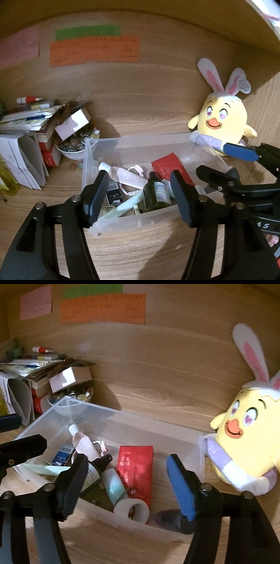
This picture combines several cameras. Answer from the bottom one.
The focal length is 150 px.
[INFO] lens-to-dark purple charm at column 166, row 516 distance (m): 0.137
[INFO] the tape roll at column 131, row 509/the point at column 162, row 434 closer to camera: tape roll at column 131, row 509
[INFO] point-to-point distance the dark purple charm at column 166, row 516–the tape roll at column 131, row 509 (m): 0.055
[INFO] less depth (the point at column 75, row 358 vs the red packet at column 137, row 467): red packet at column 137, row 467
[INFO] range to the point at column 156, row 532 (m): 0.117
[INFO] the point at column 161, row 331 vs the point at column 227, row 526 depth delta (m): 0.074
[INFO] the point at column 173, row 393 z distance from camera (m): 0.319
